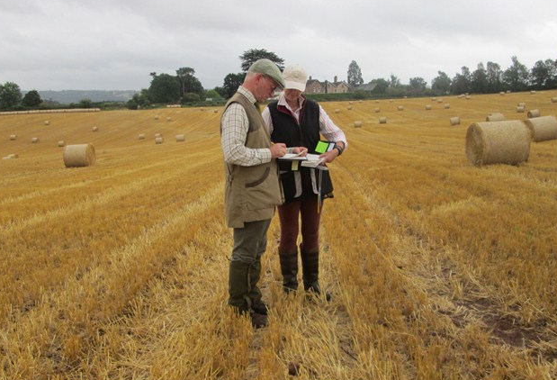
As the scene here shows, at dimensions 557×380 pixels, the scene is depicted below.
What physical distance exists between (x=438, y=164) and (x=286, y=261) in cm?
990

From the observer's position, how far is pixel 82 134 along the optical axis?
144 feet

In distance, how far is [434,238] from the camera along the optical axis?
235 inches

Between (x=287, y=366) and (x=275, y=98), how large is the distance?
252 centimetres

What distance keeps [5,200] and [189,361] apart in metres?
10.00

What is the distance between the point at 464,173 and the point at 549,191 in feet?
8.86

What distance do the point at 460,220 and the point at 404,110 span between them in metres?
43.1

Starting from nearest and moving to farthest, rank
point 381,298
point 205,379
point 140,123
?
point 205,379 < point 381,298 < point 140,123

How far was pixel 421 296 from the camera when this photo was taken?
409 centimetres

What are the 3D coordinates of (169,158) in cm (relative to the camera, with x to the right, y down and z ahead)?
(-597, -170, 2066)

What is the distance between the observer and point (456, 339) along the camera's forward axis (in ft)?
11.1

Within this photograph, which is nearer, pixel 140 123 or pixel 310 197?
pixel 310 197

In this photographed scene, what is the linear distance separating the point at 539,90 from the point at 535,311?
228 ft

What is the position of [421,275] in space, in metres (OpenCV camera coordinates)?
(1.78, 1.06, 4.81)

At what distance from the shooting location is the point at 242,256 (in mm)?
3606

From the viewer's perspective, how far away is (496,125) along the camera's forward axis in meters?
11.9

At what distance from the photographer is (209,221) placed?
751cm

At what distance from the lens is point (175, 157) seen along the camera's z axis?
850 inches

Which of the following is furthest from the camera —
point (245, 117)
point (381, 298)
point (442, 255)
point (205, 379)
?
point (442, 255)

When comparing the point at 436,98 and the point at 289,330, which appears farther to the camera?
the point at 436,98

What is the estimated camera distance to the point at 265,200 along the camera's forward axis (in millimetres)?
3452

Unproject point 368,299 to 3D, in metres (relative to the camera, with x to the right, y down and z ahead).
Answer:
(0.95, 1.16, 4.08)
